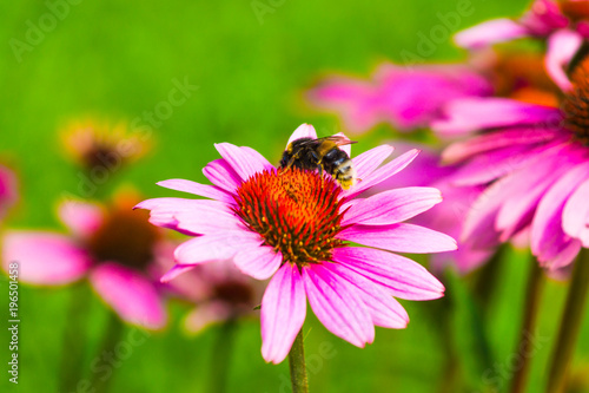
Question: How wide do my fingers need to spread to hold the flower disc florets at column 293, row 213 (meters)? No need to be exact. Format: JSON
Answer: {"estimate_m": 0.03}

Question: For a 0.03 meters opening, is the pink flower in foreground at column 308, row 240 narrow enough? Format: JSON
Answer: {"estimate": false}

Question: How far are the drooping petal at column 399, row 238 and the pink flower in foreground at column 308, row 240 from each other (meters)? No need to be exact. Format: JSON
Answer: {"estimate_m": 0.03}

